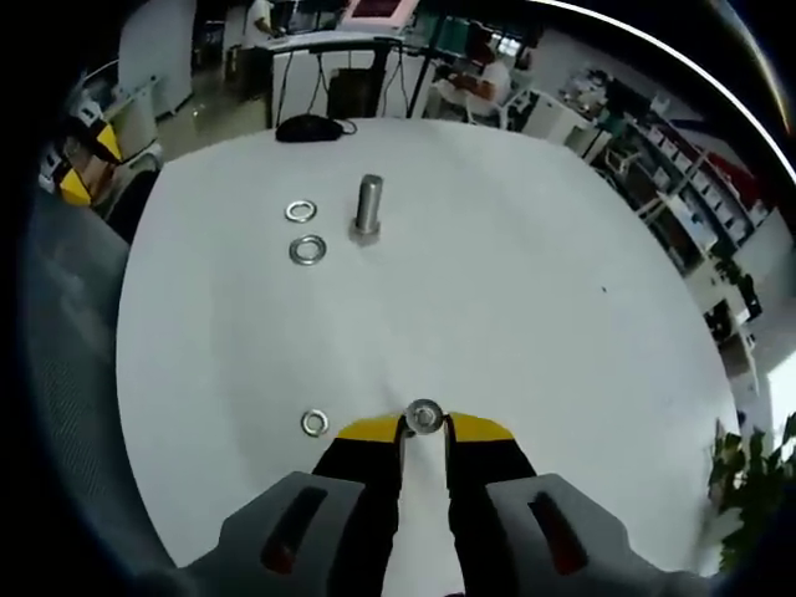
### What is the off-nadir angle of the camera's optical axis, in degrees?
33

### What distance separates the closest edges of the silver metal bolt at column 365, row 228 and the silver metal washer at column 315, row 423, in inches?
6

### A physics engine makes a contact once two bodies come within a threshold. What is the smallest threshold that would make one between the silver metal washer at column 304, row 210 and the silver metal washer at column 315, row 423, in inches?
7

